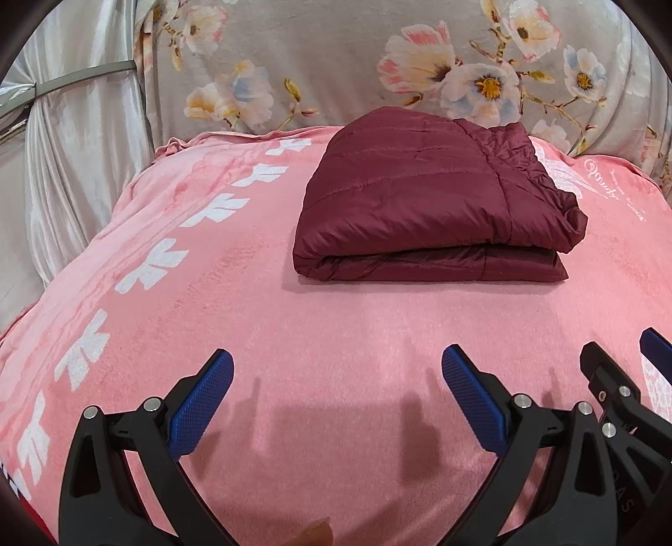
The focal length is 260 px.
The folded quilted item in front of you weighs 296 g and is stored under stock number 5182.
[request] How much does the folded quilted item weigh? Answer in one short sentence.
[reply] The folded quilted item weighs 296 g.
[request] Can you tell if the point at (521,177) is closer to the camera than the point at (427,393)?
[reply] no
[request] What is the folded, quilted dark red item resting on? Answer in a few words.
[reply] On a pink cloth.
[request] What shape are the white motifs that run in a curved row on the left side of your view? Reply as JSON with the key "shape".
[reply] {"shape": "bow"}
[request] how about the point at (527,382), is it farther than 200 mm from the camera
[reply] no
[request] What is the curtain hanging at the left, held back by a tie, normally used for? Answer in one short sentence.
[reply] It is normally used to cover a window and block light or give privacy.
